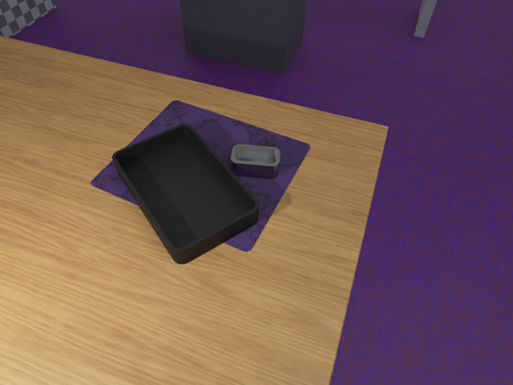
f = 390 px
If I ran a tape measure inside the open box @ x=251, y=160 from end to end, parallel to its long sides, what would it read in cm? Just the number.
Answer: 8.2
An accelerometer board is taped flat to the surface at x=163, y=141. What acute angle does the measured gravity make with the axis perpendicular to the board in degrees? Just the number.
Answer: 90
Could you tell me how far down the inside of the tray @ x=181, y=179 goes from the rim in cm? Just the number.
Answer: 3.6
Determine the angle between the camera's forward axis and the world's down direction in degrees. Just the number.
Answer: 40
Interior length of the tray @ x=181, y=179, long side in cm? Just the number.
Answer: 26.5
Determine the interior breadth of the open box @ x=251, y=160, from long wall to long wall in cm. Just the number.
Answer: 3.9
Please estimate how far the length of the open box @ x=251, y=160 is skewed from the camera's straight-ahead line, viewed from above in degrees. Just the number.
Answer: 84
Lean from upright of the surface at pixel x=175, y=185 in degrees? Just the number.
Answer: 90
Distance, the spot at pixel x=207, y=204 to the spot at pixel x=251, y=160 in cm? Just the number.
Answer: 14.2
